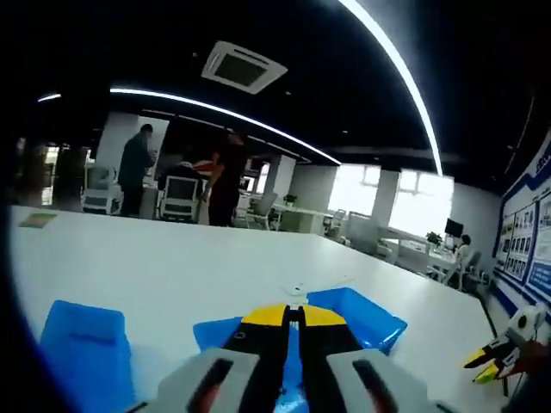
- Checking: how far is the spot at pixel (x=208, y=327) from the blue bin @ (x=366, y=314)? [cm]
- about 28.9 cm
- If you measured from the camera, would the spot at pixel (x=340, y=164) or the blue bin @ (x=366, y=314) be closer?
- the blue bin @ (x=366, y=314)
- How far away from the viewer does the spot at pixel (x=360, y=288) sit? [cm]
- about 50.1 cm
